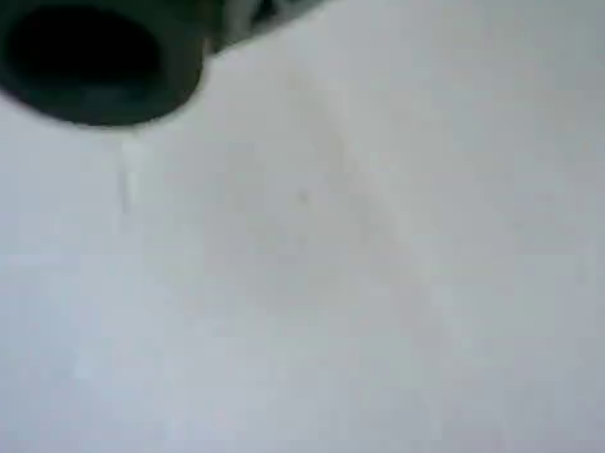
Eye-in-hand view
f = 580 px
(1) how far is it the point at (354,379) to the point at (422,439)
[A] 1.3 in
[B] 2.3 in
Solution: [A] 1.3 in
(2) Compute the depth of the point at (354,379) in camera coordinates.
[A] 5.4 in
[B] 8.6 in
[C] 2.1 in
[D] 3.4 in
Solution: [B] 8.6 in
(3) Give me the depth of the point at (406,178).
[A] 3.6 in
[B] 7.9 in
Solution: [B] 7.9 in
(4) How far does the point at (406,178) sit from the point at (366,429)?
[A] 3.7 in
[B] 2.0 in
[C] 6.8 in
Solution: [A] 3.7 in
